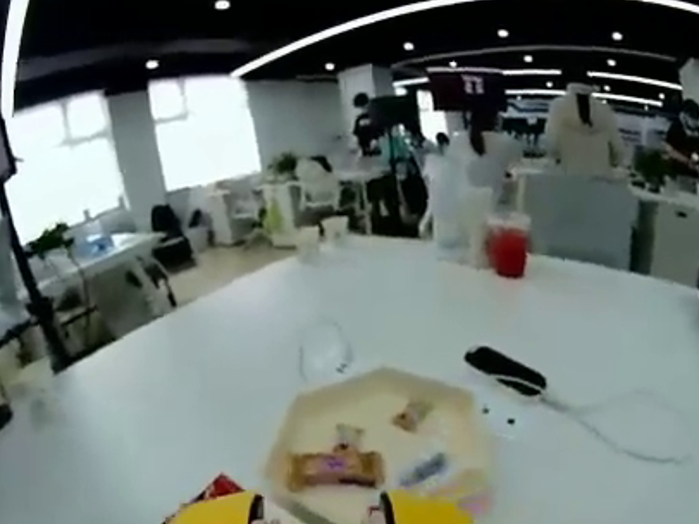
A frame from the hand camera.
Input: Could you estimate how far point (364, 73) is from the camera? In meters, please.
Output: 5.82 m.
Input: Pick the farther one: point (396, 88) or point (129, 488).
Output: Point (396, 88).
Input: Which is at less depth: point (83, 212) or point (567, 219)?
Output: Point (567, 219).
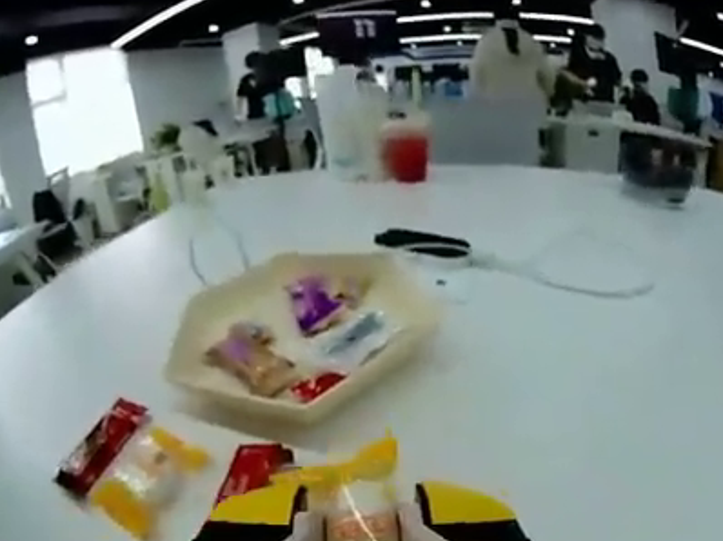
Input: Could you estimate how far point (380, 434) is from the camera? In meters, please.
Output: 0.21 m.
Input: Pick the farther one: point (366, 431) or point (177, 78).
Output: Point (177, 78).
Input: Which is at less depth: point (571, 166) or point (137, 251)?
Output: Point (137, 251).
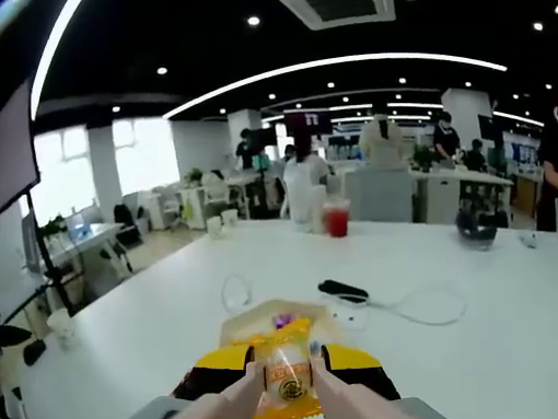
Input: Could you estimate how far point (250, 207) is from the camera? In meters, please.
Output: 3.86 m.
Input: Pick the farther one: point (391, 173) or point (174, 124).
Output: Point (174, 124).
Input: Which is at less depth: point (359, 347) or point (264, 163)?
Output: Point (359, 347).
